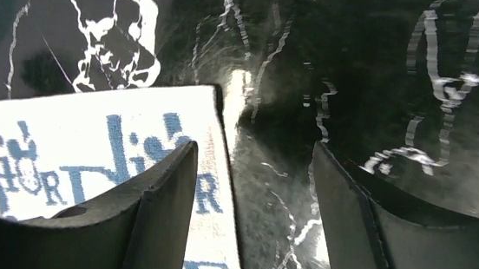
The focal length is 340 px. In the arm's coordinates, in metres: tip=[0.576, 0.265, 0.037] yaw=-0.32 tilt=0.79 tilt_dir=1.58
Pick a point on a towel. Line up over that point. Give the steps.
Towel: at (119, 132)
Going straight down, the gripper lands at: (268, 138)
Offset right in the image ≈ -0.091 m
Offset up in the image ≈ -0.002 m
Image right, in the arm's axes = (cos(yaw), sin(yaw)) = (cos(-0.32), sin(-0.32)) = (0.949, -0.315)
Image up, in the arm's axes = (-sin(yaw), cos(yaw)) = (0.315, 0.949)
Move = offset right × image right + offset up × image up = -0.091 × (0.949, -0.315) + (-0.002) × (0.315, 0.949) = (-0.087, 0.027) m
Target = tip + move = (0.576, 0.265) + (-0.087, 0.027) = (0.489, 0.292) m
Length of the move = √((-0.087)² + 0.027²) = 0.091 m
Lined up before moving (within 0.02 m)? 0.091 ≥ 0.02, so no
